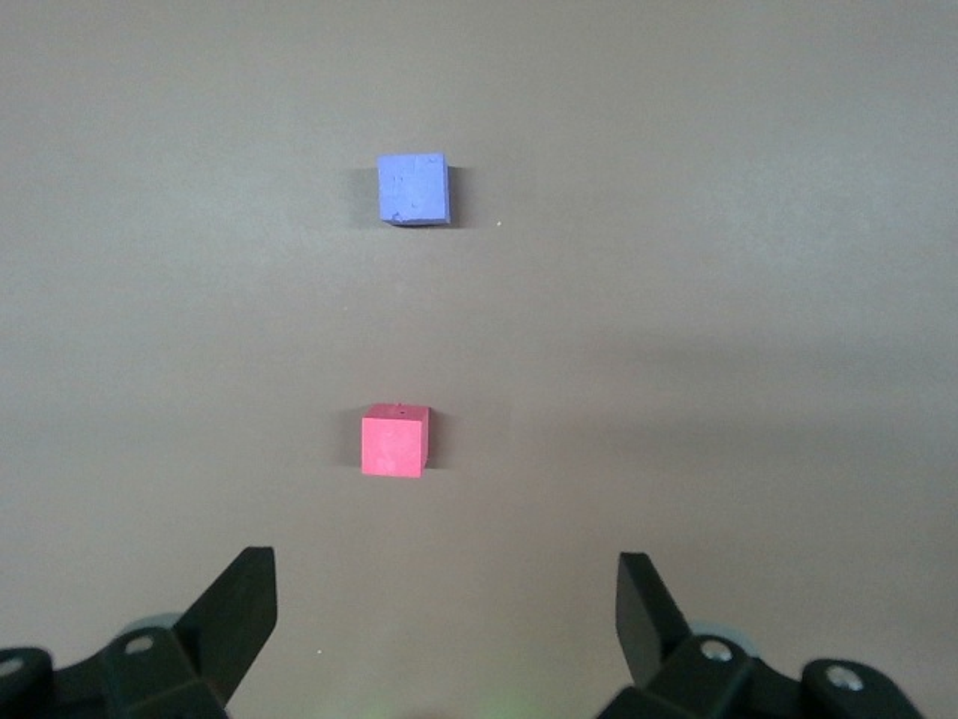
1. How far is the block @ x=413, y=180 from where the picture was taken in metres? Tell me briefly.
It's 0.535 meters away.
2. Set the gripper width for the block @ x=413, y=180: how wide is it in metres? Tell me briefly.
Probably around 0.064 meters.
